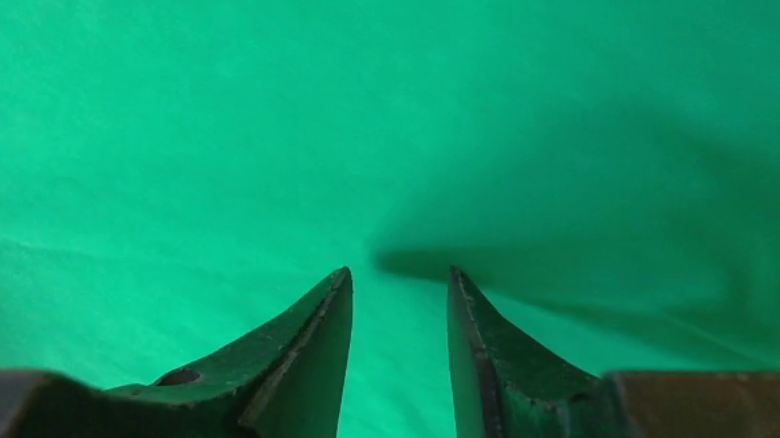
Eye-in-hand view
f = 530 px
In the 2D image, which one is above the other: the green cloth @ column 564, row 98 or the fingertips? the green cloth @ column 564, row 98
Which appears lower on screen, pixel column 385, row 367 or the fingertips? pixel column 385, row 367
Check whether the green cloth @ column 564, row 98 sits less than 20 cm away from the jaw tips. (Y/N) Y
